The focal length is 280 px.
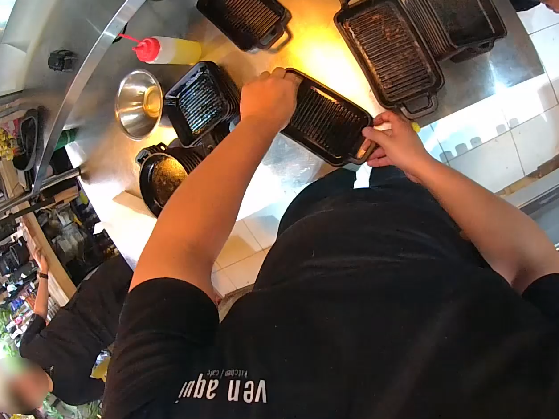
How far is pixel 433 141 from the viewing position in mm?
1132

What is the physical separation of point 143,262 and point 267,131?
28.0cm

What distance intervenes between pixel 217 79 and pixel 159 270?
0.44 meters

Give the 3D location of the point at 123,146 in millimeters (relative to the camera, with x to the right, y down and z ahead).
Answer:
(-516, -208, 783)

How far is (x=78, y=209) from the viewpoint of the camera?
5.396 ft

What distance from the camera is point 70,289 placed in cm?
119.1

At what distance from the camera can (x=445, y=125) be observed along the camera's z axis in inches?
43.40

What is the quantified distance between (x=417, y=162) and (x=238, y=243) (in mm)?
1366

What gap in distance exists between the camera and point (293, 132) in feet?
1.94

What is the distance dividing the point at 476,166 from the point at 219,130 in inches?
48.37

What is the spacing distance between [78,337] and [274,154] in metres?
1.24

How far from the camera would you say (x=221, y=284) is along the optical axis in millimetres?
1799

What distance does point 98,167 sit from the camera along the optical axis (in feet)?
2.85

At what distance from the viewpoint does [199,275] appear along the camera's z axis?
0.31 metres

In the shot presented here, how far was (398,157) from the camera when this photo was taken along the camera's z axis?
42.9 cm

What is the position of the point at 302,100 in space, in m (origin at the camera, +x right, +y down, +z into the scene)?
(0.048, -0.239, 0.567)

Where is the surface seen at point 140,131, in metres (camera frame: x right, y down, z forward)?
(-0.380, -0.213, 0.660)
